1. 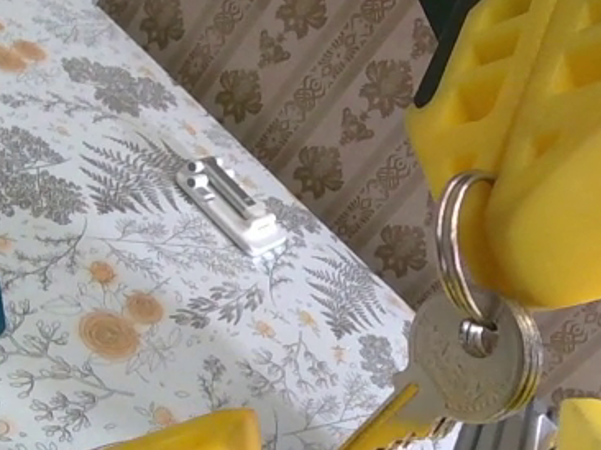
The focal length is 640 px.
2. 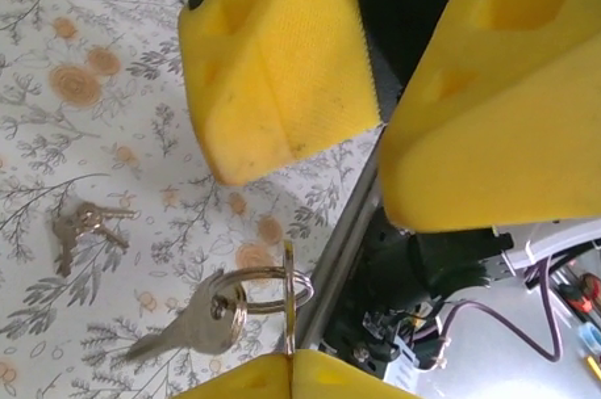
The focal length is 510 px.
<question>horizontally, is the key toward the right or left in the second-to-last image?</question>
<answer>Right</answer>
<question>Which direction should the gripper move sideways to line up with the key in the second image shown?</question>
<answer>Left</answer>
